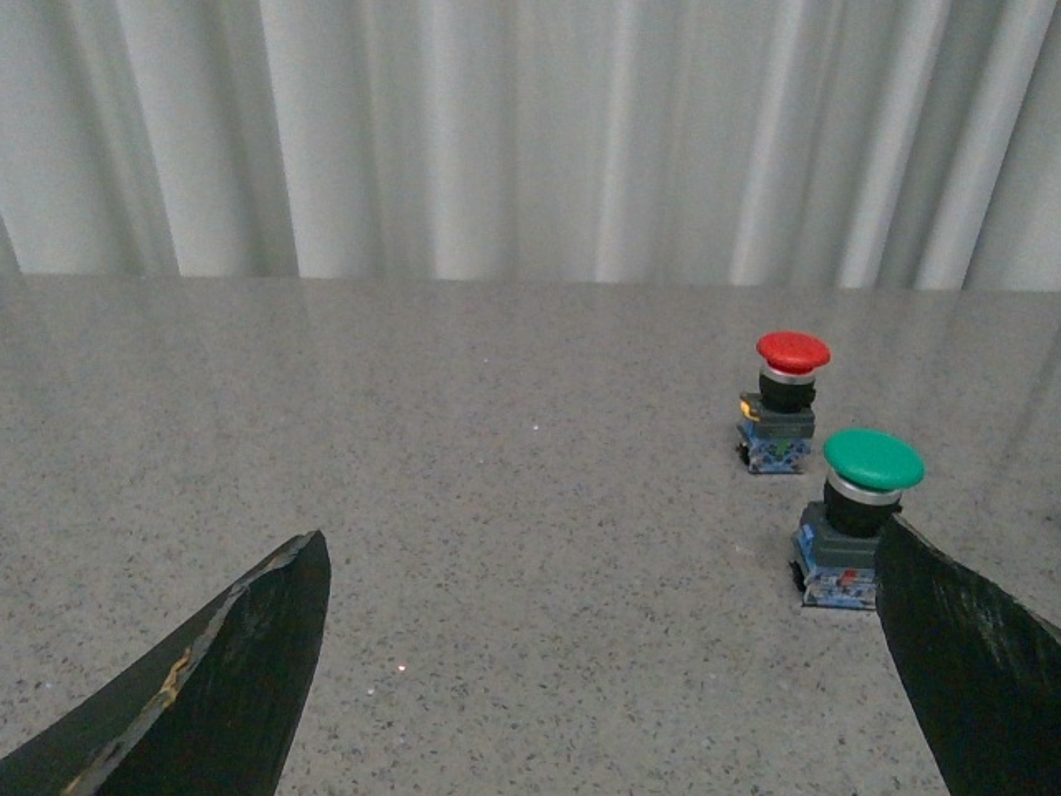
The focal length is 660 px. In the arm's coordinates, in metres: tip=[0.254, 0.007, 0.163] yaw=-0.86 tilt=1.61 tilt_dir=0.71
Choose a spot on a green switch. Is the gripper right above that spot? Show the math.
Green switch: at (856, 518)
Going straight down, the gripper lands: below the picture
Error right in the picture ≈ 0.127 m
Error up in the picture ≈ 0.139 m
Picture right, in the arm's axes = (cos(yaw), sin(yaw)) = (cos(-0.86), sin(-0.86)) = (0.652, -0.758)
Picture up, in the arm's axes = (-sin(yaw), cos(yaw)) = (0.758, 0.652)
Move = error right × picture right + error up × picture up = 0.127 × (0.652, -0.758) + 0.139 × (0.758, 0.652) = (0.188, -0.006) m
Goal = tip + move = (0.254, 0.007) + (0.188, -0.006) = (0.442, 0.001) m
Distance to move = √(0.188² + (-0.006)²) = 0.188 m
Lined up (within 0.02 m)? 0.188 ≥ 0.02, so no
